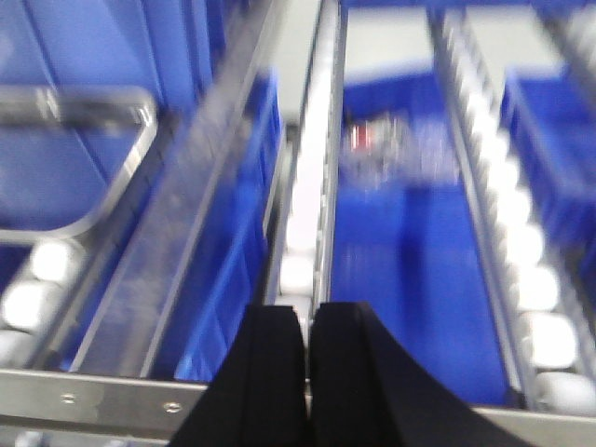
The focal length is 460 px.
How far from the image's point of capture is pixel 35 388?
257 mm

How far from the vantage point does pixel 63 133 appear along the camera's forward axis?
458 millimetres

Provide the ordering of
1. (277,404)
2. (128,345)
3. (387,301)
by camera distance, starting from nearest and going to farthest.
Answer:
(277,404) < (128,345) < (387,301)

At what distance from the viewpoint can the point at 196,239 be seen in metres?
0.331

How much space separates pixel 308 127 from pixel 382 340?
36.2 cm

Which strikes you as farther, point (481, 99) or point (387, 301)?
point (387, 301)

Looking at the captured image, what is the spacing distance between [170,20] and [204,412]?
1.298 ft

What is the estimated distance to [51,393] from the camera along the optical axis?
255 mm

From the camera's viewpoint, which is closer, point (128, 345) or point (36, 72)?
point (128, 345)

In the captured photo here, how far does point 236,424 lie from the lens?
0.076 m

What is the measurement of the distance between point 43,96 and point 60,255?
215 millimetres

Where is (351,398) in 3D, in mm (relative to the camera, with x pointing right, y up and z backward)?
(9, -34, -84)

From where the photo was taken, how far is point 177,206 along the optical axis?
1.153 ft

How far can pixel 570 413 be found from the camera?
0.245m

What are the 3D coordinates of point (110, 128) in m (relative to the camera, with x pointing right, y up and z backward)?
(-0.182, 0.076, -0.459)

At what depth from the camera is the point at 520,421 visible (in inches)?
9.54

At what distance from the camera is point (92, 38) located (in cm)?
41.6

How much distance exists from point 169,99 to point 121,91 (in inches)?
1.71

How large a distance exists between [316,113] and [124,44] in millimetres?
185

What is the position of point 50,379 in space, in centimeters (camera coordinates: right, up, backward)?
(-13.1, -9.1, -25.1)

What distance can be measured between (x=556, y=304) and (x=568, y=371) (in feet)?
0.138

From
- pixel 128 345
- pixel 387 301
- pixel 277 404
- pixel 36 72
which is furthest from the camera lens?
pixel 387 301

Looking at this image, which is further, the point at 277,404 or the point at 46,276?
the point at 46,276
